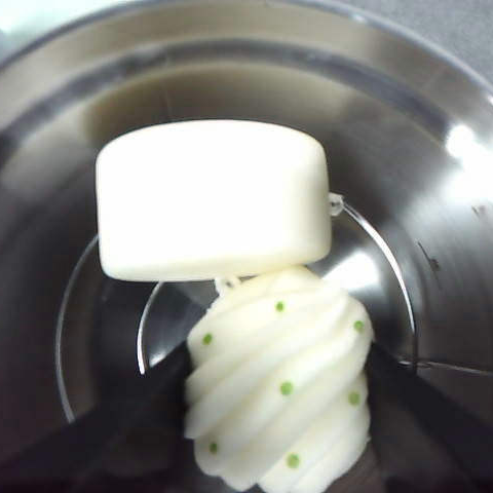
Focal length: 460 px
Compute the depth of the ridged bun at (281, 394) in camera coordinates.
9.7 cm.

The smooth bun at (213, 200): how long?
5.5 cm.

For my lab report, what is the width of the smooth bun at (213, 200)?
3.6 cm.

